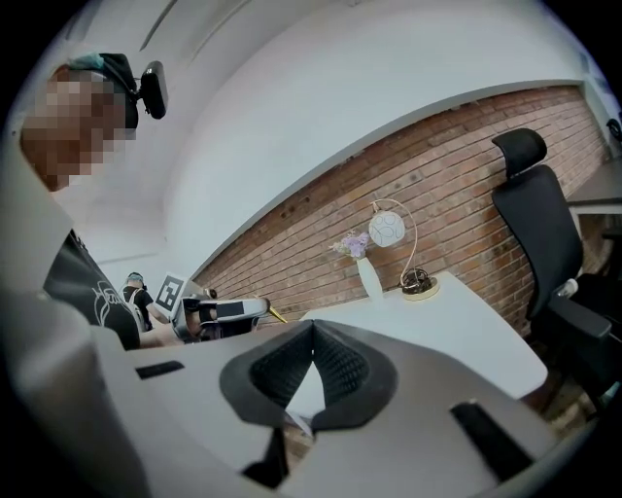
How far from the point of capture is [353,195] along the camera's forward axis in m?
0.720

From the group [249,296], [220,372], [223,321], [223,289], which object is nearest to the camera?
[220,372]

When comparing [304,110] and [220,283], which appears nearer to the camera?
[304,110]

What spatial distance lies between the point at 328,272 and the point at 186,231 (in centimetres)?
174.0

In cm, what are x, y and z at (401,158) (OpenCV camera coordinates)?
(43.5, -43.2, 58.3)

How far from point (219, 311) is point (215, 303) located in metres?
0.014

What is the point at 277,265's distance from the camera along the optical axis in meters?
1.010

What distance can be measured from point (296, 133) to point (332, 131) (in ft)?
0.666

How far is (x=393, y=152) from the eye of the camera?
1.955ft

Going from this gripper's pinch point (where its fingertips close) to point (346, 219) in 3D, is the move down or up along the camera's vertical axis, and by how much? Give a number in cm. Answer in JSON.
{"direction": "up", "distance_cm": 19.9}

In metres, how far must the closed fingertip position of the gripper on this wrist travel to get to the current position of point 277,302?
1.051

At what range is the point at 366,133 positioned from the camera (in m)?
0.518

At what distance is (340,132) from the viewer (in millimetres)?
566

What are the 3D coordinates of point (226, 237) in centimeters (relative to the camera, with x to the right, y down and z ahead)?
(-64.7, -7.2, 102.7)

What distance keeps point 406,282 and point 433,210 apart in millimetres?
360

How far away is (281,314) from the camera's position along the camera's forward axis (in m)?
1.052

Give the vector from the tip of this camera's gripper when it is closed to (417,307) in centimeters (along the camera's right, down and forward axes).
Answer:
(37.9, 16.1, 32.7)

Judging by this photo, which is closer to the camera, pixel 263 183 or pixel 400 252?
pixel 400 252

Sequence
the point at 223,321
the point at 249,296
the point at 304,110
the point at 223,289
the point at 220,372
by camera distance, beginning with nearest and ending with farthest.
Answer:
the point at 220,372, the point at 223,321, the point at 304,110, the point at 249,296, the point at 223,289

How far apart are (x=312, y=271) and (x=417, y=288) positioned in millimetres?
568

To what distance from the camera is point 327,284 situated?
84.9 centimetres

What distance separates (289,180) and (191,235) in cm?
139.1

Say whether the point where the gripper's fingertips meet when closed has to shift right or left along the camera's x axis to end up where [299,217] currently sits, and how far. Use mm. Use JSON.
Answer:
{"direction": "left", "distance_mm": 67}

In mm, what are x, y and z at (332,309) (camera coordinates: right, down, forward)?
(117, 353, 787)

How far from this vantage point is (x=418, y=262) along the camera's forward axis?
2.009 ft

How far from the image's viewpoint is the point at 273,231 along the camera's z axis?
98.8cm

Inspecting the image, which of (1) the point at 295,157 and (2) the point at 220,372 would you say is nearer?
(2) the point at 220,372
